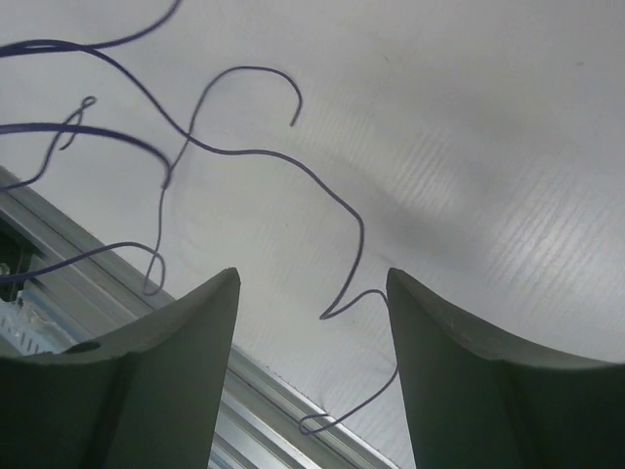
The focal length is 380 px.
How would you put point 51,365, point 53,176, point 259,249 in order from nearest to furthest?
point 51,365, point 259,249, point 53,176

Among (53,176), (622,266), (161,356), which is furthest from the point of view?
(53,176)

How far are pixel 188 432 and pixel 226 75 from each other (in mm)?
243

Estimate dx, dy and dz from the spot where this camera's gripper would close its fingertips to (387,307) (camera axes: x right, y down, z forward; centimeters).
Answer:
(5.0, 3.1, 10.0)

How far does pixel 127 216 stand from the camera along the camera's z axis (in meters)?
0.320

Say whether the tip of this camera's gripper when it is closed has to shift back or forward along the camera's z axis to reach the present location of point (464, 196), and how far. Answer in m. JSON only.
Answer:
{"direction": "forward", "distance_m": 0.075}

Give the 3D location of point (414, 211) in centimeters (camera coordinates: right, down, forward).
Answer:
(6.3, -1.4, 23.6)

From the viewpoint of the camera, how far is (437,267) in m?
0.235

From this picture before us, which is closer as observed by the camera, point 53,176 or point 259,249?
point 259,249

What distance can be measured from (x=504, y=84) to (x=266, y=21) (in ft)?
0.516

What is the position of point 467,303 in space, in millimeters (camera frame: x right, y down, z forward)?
(95, 43, 231)

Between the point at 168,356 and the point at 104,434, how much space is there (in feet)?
0.068

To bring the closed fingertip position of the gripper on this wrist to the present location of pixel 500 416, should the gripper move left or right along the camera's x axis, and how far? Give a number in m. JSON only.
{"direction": "right", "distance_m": 0.031}

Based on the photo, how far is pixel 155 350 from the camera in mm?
74

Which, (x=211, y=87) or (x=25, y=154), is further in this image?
(x=25, y=154)

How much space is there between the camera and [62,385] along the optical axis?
0.047m

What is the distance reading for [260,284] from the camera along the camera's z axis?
0.925 feet

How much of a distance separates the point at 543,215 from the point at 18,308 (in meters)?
0.477

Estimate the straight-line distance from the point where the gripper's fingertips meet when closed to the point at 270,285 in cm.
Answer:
13.5

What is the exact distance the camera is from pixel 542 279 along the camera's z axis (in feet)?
0.703

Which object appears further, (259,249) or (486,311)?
(259,249)

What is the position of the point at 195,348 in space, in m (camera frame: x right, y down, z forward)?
(-0.030, 0.029, 0.097)

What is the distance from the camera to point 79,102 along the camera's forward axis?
0.324m

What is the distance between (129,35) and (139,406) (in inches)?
12.51

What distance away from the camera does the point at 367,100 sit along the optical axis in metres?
0.238

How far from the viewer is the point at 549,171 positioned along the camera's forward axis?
20.7cm

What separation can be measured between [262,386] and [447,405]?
0.236 m
